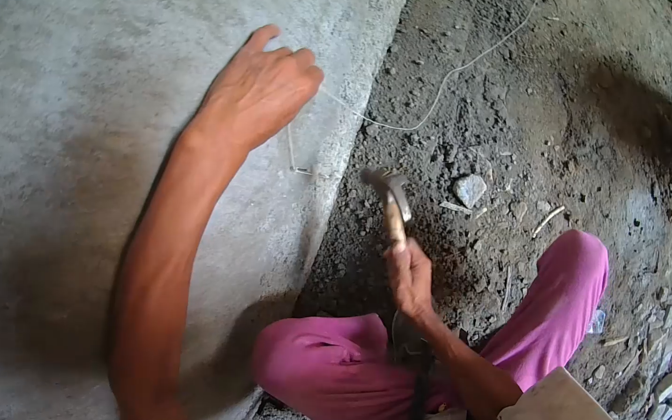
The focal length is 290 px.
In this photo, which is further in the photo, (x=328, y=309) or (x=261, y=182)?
(x=328, y=309)

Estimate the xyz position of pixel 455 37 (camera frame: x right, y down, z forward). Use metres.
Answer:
(0.303, -0.447, 0.600)

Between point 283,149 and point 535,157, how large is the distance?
605mm

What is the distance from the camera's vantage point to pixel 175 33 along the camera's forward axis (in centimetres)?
16.0

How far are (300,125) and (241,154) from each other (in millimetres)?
199

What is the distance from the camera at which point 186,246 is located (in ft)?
0.624

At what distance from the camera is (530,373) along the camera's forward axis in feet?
1.066

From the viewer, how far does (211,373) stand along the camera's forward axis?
0.377 m

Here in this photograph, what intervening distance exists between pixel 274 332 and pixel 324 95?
1.150 ft

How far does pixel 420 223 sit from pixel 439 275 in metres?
0.138

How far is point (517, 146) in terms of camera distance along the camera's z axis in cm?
60.0

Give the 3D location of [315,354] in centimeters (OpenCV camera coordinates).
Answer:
(-2.8, 18.8, 34.4)

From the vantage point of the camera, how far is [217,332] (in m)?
0.370

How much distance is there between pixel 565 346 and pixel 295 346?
16.55 inches

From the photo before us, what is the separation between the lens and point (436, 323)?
15.04 inches

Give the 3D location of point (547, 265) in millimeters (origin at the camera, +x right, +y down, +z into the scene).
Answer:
(344, 90, 373)

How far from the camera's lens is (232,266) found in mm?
363

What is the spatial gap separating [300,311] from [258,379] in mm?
425

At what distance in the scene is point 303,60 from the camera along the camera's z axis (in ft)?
0.769
